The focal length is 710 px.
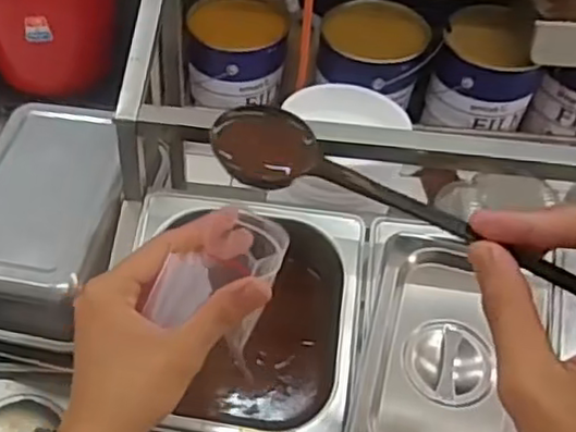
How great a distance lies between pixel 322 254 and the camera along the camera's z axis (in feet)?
1.71

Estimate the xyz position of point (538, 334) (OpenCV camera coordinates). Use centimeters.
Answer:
(9.0, 4.5, 28.0)

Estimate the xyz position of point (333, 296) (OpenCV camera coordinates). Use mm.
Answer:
(29, 57, 506)

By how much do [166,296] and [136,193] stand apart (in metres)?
0.17

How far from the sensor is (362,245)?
20.41 inches

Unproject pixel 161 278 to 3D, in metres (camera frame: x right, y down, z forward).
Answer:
(-0.068, 0.033, 0.367)

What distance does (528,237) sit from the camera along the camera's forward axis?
29.3 cm

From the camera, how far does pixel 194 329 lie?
0.35 meters

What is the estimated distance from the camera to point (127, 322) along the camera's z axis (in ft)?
1.16

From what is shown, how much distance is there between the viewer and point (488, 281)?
297 mm

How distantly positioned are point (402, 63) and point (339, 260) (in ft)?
5.23

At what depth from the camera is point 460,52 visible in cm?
197.4

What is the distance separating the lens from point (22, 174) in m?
0.73

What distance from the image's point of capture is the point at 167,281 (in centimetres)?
36.7
